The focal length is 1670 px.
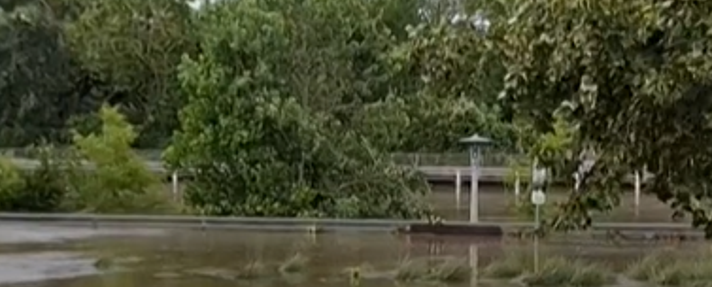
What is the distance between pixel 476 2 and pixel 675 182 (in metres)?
2.82

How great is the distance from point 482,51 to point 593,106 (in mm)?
1395

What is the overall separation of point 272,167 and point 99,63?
1157cm

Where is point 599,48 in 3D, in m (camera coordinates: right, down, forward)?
(2.03, -0.80, 13.91)

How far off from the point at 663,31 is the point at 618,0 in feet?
1.48

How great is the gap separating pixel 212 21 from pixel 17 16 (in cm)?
1149

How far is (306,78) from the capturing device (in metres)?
36.3

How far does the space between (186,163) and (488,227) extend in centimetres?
790

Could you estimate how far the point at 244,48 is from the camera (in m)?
35.7

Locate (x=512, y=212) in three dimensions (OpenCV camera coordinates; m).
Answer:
(3.45, 1.52, 36.73)

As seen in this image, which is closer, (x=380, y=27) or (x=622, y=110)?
(x=622, y=110)

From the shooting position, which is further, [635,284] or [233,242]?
[233,242]

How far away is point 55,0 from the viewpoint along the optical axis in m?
49.3

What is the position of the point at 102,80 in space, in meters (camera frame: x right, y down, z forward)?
(-7.05, -1.76, 46.99)

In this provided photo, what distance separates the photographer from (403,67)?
52.2 feet

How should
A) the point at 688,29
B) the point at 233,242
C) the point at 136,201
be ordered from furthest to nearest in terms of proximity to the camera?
the point at 136,201, the point at 233,242, the point at 688,29

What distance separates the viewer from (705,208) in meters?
14.7

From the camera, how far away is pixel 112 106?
43.1 meters

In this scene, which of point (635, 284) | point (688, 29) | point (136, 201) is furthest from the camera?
point (136, 201)

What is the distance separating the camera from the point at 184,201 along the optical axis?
37.3 meters

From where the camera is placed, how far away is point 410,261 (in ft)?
87.0

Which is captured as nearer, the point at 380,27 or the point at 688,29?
the point at 688,29

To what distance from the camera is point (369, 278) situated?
25404mm
